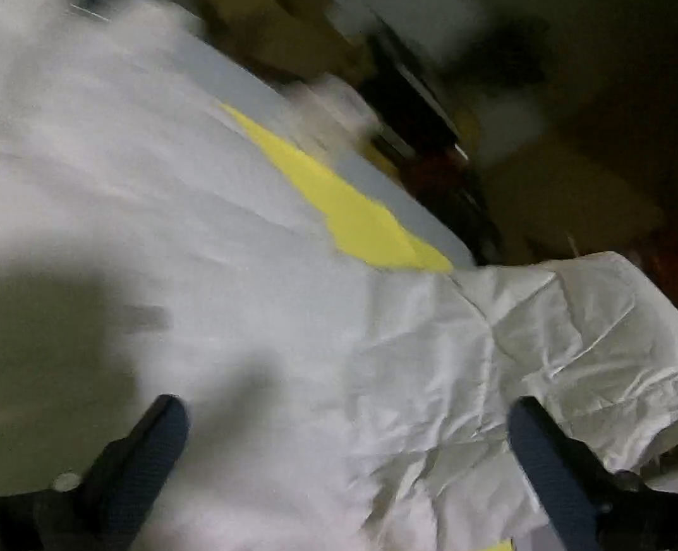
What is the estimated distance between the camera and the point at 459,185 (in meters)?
1.89

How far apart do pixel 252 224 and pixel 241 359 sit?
10.9 centimetres

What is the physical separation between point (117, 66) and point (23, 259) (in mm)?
167

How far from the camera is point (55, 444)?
128mm

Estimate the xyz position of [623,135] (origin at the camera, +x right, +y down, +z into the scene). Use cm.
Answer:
(161.8, -81.6, 167.8)

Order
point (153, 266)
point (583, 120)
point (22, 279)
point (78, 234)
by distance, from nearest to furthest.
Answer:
1. point (22, 279)
2. point (78, 234)
3. point (153, 266)
4. point (583, 120)

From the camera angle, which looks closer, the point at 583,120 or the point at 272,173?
the point at 272,173

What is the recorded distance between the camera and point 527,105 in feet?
6.19

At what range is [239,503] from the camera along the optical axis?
0.18 m

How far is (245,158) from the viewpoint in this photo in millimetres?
314

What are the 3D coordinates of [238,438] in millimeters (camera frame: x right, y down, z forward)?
(-59, 94, 206)

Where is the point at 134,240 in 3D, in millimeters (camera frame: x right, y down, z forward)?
(-124, -22, 212)

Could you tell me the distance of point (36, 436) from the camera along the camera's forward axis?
0.12 meters

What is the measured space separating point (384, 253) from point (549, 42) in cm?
146.7

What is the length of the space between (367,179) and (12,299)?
1.597 feet

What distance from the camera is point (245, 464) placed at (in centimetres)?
19.8

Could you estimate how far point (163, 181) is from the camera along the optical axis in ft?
0.79

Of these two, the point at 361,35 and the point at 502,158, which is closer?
the point at 361,35

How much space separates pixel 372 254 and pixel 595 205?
183.7 centimetres

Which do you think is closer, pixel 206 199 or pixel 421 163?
pixel 206 199

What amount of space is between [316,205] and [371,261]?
0.10 meters

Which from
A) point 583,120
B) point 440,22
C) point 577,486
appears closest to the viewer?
point 577,486

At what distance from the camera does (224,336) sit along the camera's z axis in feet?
0.78
